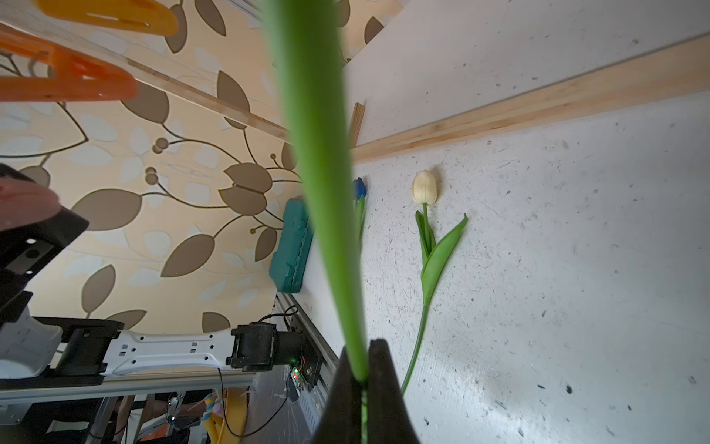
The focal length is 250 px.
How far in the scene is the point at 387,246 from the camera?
40.9 centimetres

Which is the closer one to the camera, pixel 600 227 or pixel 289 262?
pixel 600 227

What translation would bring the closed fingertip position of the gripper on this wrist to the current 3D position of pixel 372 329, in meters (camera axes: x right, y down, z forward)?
(0.019, 0.116, 0.301)

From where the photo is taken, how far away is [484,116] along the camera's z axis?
0.914 feet

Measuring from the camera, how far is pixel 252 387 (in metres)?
0.825

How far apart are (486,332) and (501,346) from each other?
17mm

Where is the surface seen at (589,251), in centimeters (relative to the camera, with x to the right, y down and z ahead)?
(18.0, 2.5, 19.5)

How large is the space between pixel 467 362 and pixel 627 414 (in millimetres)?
116

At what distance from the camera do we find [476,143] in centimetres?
30.6

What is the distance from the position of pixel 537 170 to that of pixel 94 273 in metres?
0.930

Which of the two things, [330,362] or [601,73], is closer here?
[601,73]

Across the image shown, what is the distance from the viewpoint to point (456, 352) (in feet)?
0.885

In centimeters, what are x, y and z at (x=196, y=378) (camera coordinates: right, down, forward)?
(-50.7, 46.3, 76.4)

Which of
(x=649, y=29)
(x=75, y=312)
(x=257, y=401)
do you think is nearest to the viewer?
(x=649, y=29)

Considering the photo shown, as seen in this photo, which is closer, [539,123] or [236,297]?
[539,123]

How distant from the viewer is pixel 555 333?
202mm

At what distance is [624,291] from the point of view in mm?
175

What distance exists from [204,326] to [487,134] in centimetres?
87.9

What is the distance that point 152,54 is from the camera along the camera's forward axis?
640 mm

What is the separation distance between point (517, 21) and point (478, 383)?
379mm

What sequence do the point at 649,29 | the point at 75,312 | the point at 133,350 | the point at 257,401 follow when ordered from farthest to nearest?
the point at 257,401 → the point at 75,312 → the point at 133,350 → the point at 649,29

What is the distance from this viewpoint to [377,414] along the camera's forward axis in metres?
0.066

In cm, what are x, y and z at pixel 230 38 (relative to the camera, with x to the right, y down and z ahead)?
(-38.1, -48.5, 72.2)

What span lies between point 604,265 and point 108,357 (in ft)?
2.238

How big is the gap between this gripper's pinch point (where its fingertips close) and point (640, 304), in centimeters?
20.1

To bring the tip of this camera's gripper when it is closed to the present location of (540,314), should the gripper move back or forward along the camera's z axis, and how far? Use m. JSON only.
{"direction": "forward", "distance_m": 0.118}

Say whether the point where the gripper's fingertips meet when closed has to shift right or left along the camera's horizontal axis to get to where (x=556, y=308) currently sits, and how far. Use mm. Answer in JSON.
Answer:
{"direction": "right", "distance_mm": 161}
